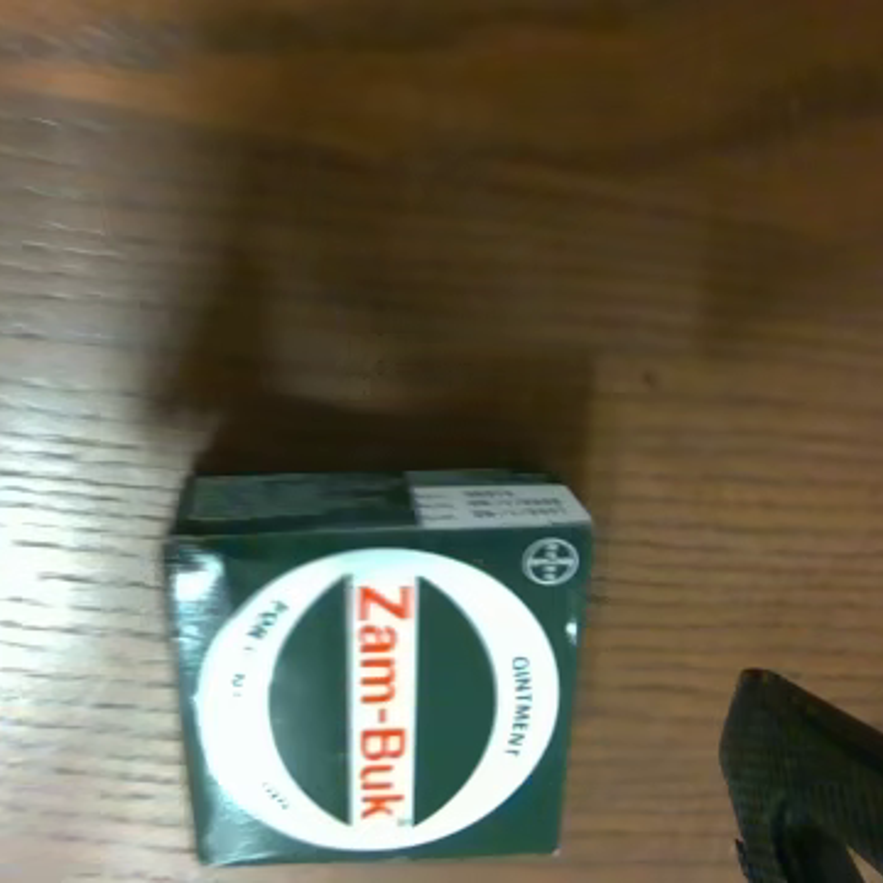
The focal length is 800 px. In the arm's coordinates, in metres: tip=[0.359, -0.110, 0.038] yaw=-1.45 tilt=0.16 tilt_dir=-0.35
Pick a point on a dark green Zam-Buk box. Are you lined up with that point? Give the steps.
Dark green Zam-Buk box: pixel (376, 589)
Going straight down, the gripper lands at: (316, 625)
Offset right in the picture ≈ 0.009 m
Offset up in the picture ≈ 0.006 m
Picture right, in the arm's axes = (cos(yaw), sin(yaw)) = (cos(-1.45), sin(-1.45)) = (0.121, -0.993)
Picture up, in the arm's axes = (-sin(yaw), cos(yaw)) = (0.993, 0.121)
Move = offset right × picture right + offset up × picture up = 0.009 × (0.121, -0.993) + 0.006 × (0.993, 0.121) = (0.007, -0.008) m
Target = tip + move = (0.359, -0.110) + (0.007, -0.008) = (0.366, -0.118) m
Distance to move = √(0.007² + (-0.008)²) = 0.011 m
Lined up (within 0.02 m)? 0.011 < 0.02, so yes
